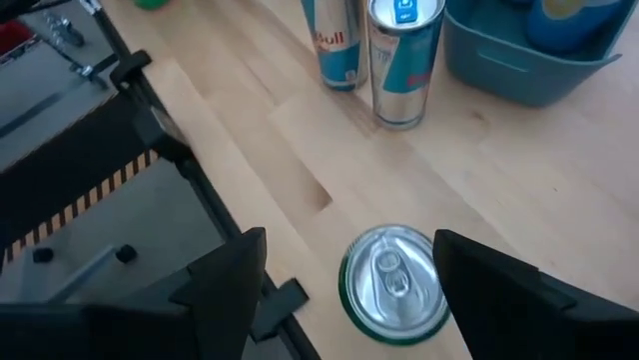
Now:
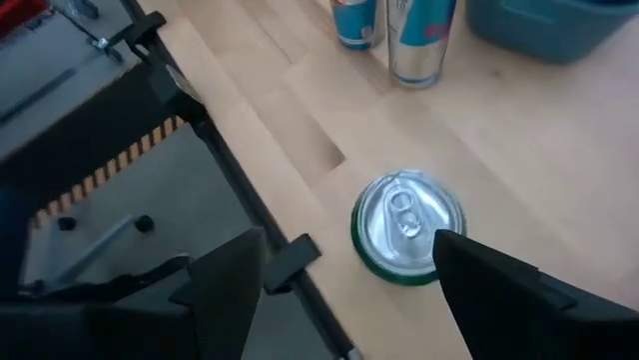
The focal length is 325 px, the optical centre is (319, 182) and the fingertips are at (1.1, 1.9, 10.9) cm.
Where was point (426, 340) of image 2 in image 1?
out of view
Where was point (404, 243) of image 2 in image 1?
[393, 303]
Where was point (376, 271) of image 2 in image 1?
[365, 330]
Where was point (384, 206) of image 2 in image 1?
[372, 265]
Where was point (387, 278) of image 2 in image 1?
[376, 338]
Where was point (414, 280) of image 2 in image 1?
[404, 341]
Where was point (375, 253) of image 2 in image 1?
[364, 314]
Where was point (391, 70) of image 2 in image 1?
[376, 113]
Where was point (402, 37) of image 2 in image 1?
[385, 84]
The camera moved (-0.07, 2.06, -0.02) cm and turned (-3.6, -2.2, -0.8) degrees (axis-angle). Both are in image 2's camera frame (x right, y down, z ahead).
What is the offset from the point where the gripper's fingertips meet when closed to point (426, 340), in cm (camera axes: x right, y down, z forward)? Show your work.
In image 1: out of view, so can't triangulate
Depth ~ 25.6 cm
Right of the camera = (x - centre x) * depth / focal length = (426 - 319) * 25.6 / 325 = 8.4 cm
Down from the camera = (y - centre y) * depth / focal length = (340 - 182) * 25.6 / 325 = 12.4 cm
Offset = (right, down, depth) - fingertips = (8.4, 12.4, 25.6) - (1.1, 1.9, 10.9) = (7.3, 10.5, 14.7) cm
Would closing now pinch that exact spot? no
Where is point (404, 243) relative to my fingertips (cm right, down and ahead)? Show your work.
In image 1: (393, 303)
Lens distortion: small
Without the rotation = (393, 303) rotated by (3.6, 2.2, 0.8) degrees = (403, 282)
Shift in y = 282 - 243 = 39 px
Pixels from centre = 282 - 182 = 100 px
Depth = (focal length * move down - pixels from centre * move ahead) / shift = (325 * 2.06 - 100 * (-0.02)) / 39 = (669.5 - (-2)) / 39 = 671.5 / 39 = 17.2 cm
Right of the camera = (x - centre x) * depth / focal length = (404 - 319) * 17.2 / 325 = 4.5 cm
Down from the camera = (y - centre y) * depth / focal length = (243 - 182) * 17.2 / 325 = 3.2 cm
Offset = (right, down, depth) - fingertips = (4.5, 3.2, 17.2) - (1.1, 1.9, 10.9) = (3.4, 1.3, 6.3) cm
Would closing now pinch that exact spot? no
